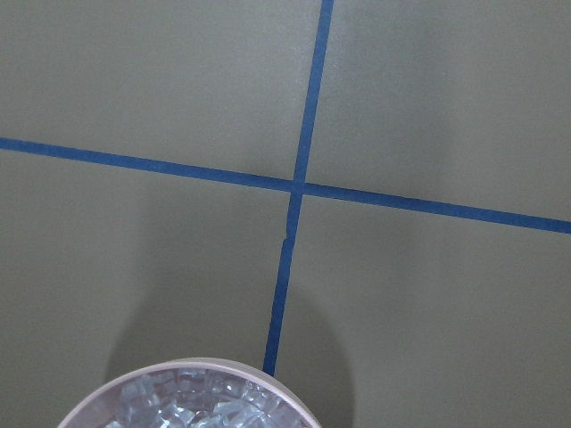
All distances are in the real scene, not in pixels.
Going straight from the point at column 43, row 101 to the point at column 511, row 149 covers 16 in.
The distance of the point at column 404, row 56 from the point at column 413, row 144 is about 3 in.
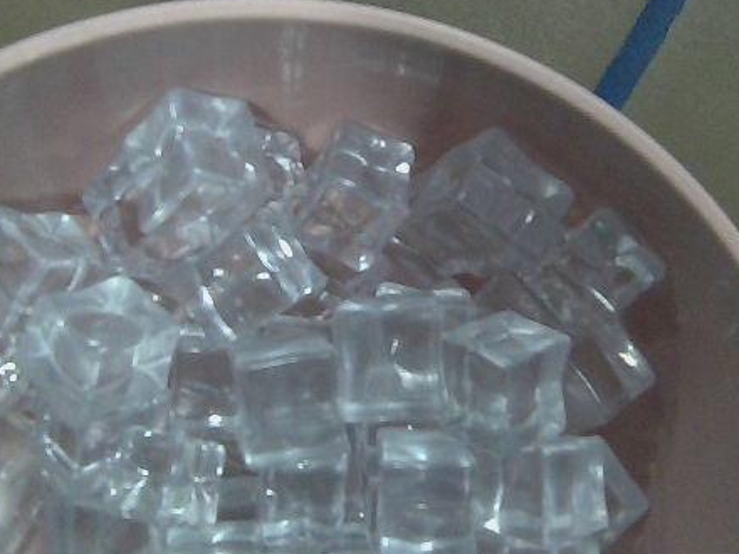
The distance of the point at column 214, row 49 from the point at column 288, row 386 is about 3 in.
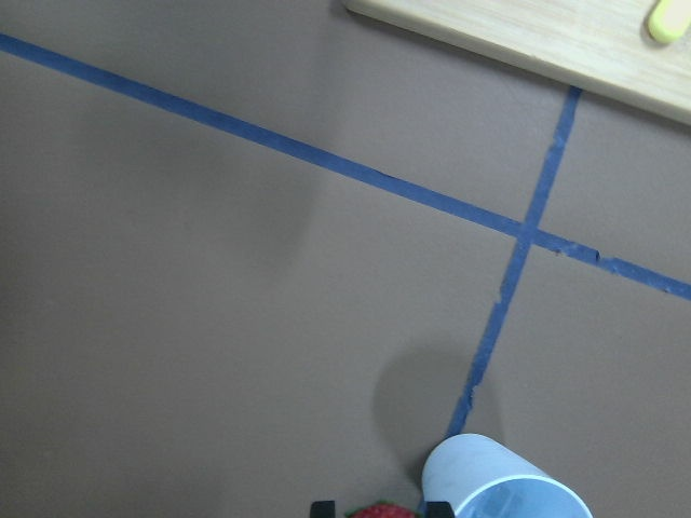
The distance of the point at column 220, row 499 from the point at column 452, row 275 is about 8 in.
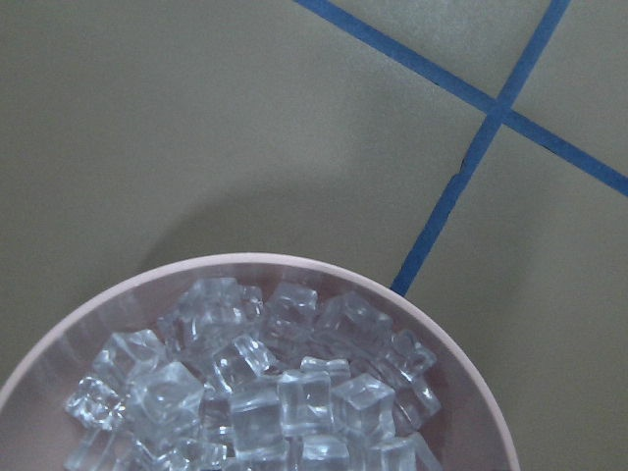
The distance of the point at column 502, row 184 from the point at column 387, row 21 is about 5 in.
